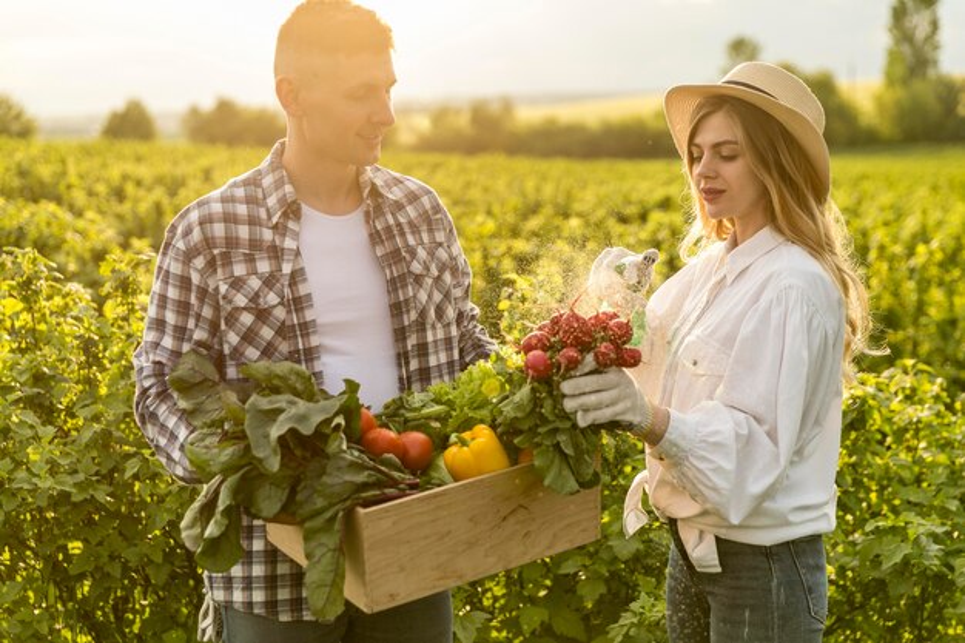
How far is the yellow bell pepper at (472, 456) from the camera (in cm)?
213.5
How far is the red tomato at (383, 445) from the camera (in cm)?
213.5
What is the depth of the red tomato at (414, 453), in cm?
215.1
